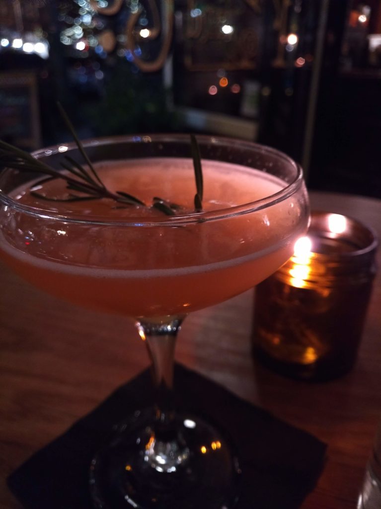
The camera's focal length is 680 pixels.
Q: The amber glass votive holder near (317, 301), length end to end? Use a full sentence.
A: Lengthwise, the amber glass votive holder near (317, 301) comes in at around 7.7 cm.
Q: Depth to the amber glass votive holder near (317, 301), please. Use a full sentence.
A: The camera is separated from the amber glass votive holder near (317, 301) by 30.2 cm.
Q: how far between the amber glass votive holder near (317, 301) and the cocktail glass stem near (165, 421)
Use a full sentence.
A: Measured point to point, the amber glass votive holder near (317, 301) and the cocktail glass stem near (165, 421) are 8.8 cm apart.
